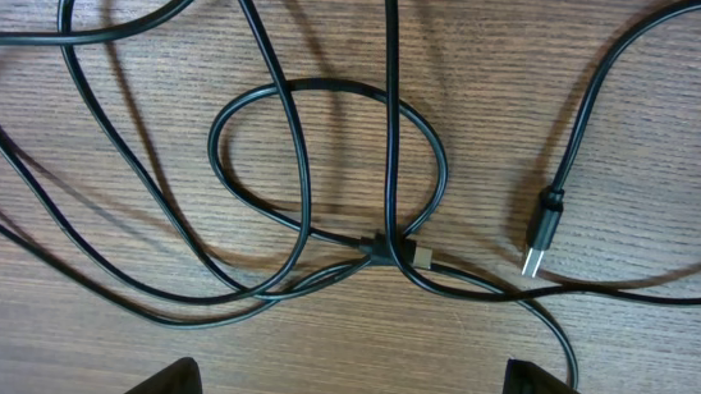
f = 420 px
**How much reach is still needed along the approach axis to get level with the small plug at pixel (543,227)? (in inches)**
Something like 2.2 inches.

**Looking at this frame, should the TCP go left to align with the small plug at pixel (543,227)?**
No.

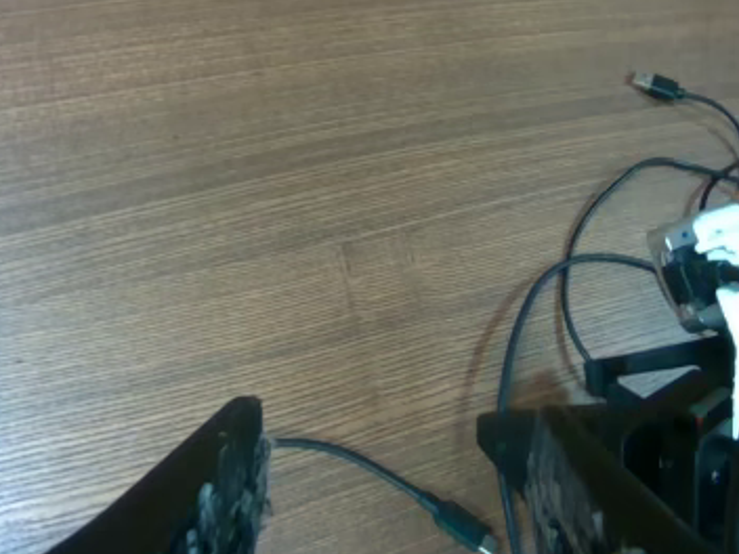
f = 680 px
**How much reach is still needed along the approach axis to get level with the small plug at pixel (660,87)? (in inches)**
Something like 14.5 inches.

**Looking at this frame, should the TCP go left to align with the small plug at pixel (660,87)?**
No.

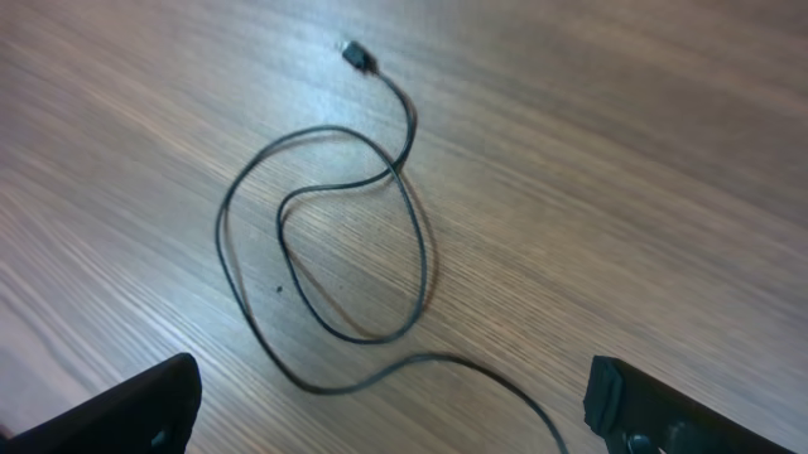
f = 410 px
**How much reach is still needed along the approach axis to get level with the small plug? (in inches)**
Something like 9.8 inches.

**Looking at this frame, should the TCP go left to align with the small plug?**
Yes.

